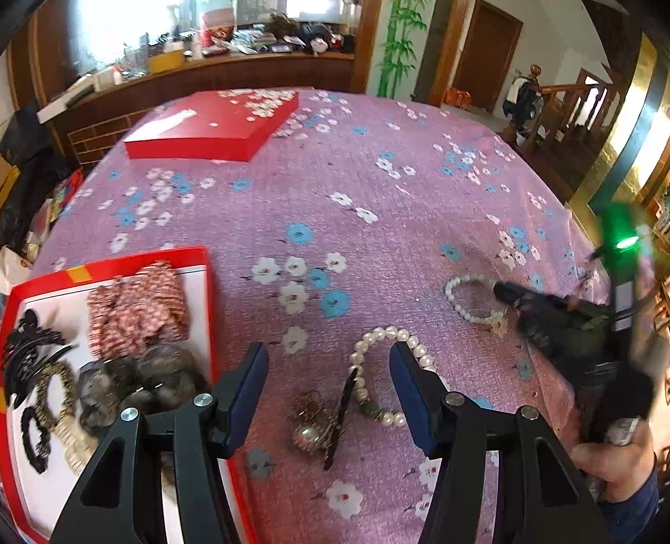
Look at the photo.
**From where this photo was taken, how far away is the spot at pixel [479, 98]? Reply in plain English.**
The spot at pixel [479, 98] sits about 327.7cm away.

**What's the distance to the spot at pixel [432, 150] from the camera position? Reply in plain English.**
The spot at pixel [432, 150] sits about 40.5cm away.

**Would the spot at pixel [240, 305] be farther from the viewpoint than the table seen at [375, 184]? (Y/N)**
N

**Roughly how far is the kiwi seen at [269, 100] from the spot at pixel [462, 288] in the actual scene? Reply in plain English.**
This photo doesn't show any kiwi.

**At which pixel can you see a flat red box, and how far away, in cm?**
[215, 126], 30.9cm

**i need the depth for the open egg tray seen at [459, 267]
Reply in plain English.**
I can't tell, because I don't see any open egg tray.

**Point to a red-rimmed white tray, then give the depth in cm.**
[208, 293], 16.9cm

